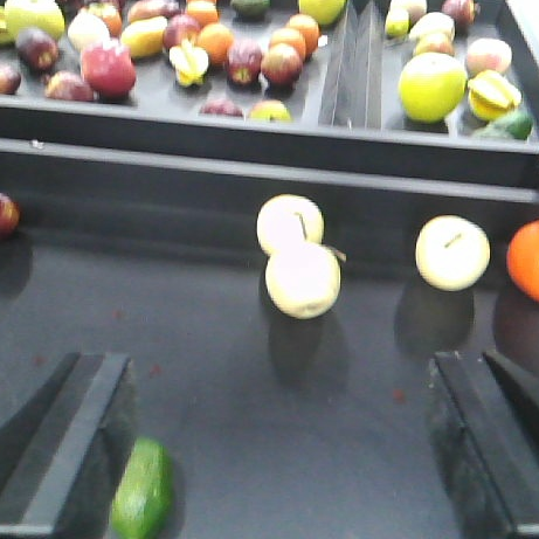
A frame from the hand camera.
the large bumpy green fruit at [433, 80] aperture needed = 4 inches
the large bumpy green fruit at [433, 80] range from camera = 37 inches
